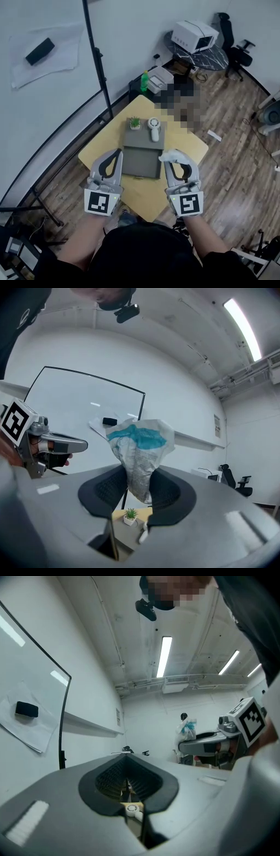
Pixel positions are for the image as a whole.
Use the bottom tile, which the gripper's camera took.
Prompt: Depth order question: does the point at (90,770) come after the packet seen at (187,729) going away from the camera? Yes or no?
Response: No.

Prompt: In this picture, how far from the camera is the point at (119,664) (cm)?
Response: Roughly 201.9 cm.

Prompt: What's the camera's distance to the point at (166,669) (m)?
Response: Roughly 2.994 m.

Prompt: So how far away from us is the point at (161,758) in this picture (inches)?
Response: Roughly 119.7 in.

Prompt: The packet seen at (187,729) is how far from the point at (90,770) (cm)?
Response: Roughly 20.1 cm.

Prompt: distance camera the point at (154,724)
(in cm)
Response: Roughly 344.9 cm.

